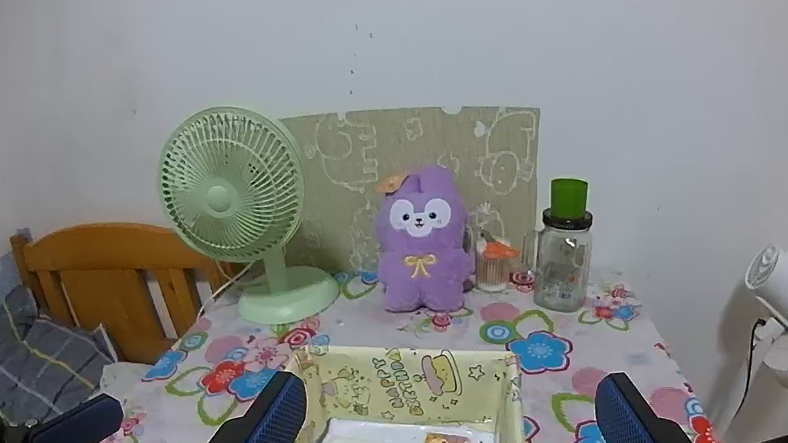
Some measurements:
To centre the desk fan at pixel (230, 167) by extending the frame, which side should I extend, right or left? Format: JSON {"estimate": "left"}
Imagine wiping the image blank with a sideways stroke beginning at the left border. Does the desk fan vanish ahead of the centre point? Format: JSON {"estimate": "yes"}
